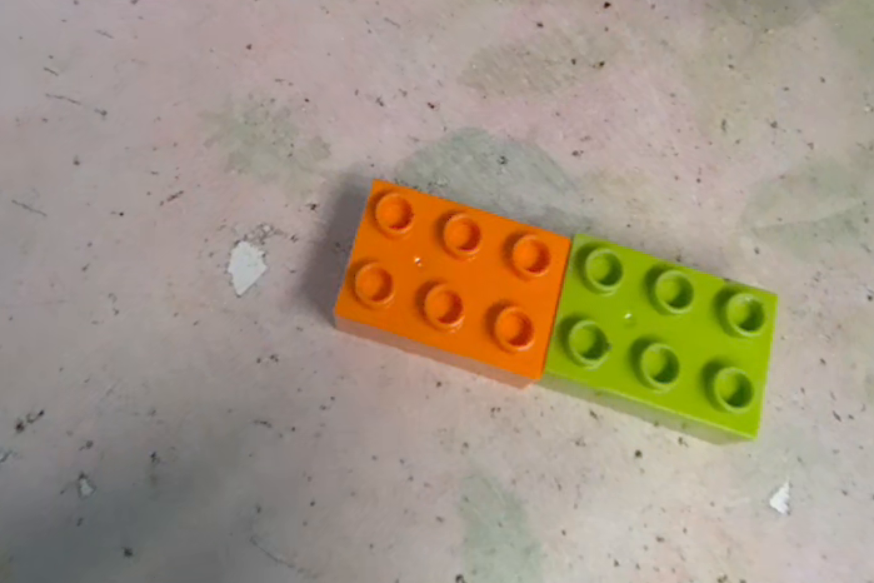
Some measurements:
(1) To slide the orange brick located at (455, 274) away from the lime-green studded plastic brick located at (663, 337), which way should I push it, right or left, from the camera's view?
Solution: left
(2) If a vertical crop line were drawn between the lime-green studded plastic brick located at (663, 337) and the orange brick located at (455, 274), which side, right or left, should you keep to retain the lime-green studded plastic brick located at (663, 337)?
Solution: right
